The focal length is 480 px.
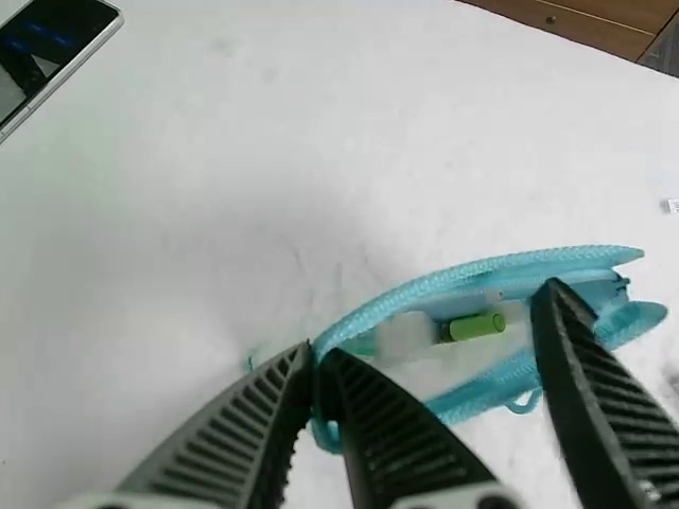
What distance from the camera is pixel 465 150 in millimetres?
393

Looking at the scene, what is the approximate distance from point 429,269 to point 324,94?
18.0cm

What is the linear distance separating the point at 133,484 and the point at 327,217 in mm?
299

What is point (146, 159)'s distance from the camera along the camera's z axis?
1.287 feet

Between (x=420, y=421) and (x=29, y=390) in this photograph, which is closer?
(x=420, y=421)

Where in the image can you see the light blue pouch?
(509, 262)

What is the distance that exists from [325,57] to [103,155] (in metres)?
0.207

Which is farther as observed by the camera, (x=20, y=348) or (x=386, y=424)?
(x=20, y=348)

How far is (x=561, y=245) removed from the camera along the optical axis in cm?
36.2

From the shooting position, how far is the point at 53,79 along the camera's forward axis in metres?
0.423

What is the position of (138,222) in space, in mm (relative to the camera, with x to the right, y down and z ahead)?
(-156, -30, 371)

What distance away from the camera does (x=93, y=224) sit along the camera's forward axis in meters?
0.371

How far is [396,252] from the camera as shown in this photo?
36.1 centimetres

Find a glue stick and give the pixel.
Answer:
(451, 330)

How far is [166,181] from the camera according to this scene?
38.4 cm

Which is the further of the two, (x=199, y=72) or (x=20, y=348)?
(x=199, y=72)

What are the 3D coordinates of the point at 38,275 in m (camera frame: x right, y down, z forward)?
(-0.223, 0.011, 0.356)

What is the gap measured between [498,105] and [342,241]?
0.182 meters

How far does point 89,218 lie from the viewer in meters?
0.373
